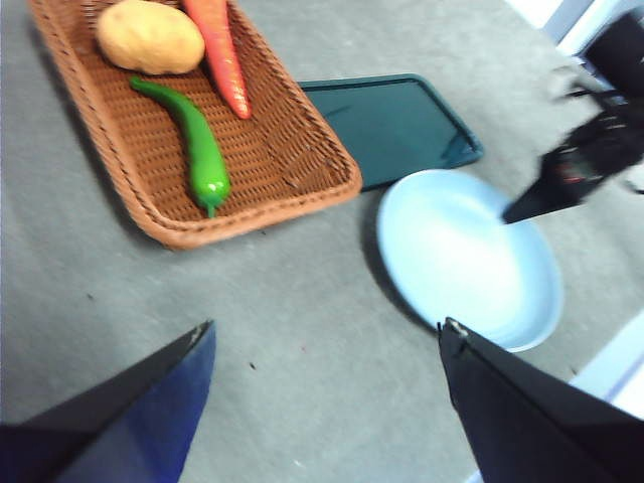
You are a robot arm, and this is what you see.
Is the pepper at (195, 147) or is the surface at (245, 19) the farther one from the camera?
surface at (245, 19)
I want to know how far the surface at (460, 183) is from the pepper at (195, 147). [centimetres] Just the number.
29.9
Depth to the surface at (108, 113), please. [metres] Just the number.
0.397
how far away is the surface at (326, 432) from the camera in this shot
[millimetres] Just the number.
329
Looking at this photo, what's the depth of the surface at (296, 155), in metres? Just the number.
0.431
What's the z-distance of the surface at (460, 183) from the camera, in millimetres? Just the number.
525
